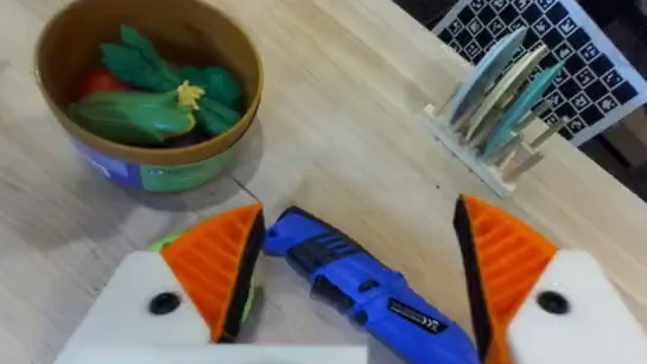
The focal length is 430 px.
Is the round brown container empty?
No, it has things inside.

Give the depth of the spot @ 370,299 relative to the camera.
The scene depth at the spot @ 370,299 is 328 millimetres.

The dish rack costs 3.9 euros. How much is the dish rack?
The dish rack costs 3.9 euros.

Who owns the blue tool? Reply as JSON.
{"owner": null, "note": "can't tell from the photo"}

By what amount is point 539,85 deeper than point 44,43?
The distance from the camera to point 539,85 exceeds that to point 44,43 by 94 millimetres.

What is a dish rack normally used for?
It is used to hold plates upright, often while they dry.

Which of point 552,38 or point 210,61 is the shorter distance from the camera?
Weighing point 552,38 against point 210,61 for camera distance, the nearer is point 210,61.

